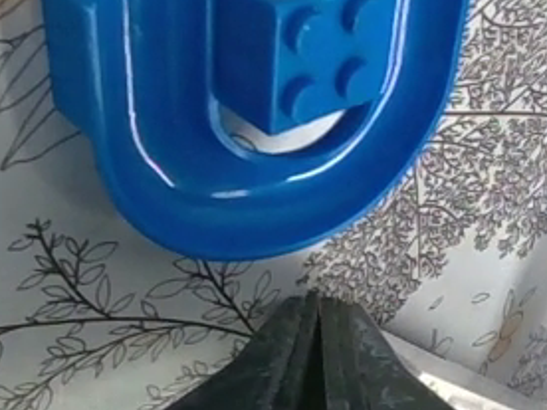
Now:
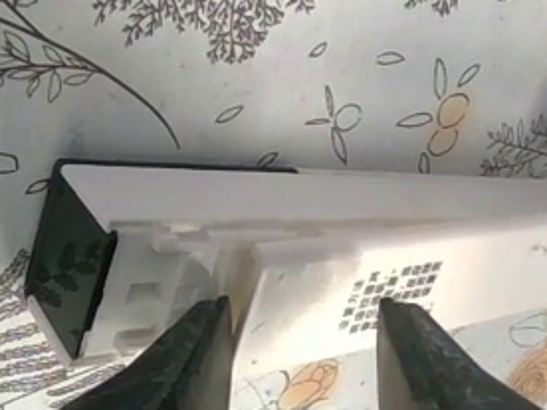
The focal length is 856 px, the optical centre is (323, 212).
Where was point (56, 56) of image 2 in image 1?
hidden
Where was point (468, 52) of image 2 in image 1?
[531, 280]
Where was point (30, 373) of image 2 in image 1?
out of view
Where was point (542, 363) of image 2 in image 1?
out of view
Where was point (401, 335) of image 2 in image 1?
on the gripper
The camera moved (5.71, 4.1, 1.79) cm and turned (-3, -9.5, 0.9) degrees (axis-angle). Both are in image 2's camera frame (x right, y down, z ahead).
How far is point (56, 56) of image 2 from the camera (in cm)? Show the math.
Match in image 1: hidden, so can't triangulate
Depth ≈ 13.4 cm
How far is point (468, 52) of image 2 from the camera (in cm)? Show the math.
Match in image 1: (531, 280)
Lens distortion: small
Corrected for the turn = (531, 280) rotated by (3, 9.5, -0.9) degrees = (689, 233)
Shift in x = 689 - 468 = 221 px
Pixels from centre = 689 - 323 = 366 px
Depth = (focal length * move right - pixels from centre * move ahead) / shift = (856 * 5.71 - 366 * 1.79) / 221 = (4887.76 - 655.14) / 221 = 4232.62 / 221 = 19.2 cm
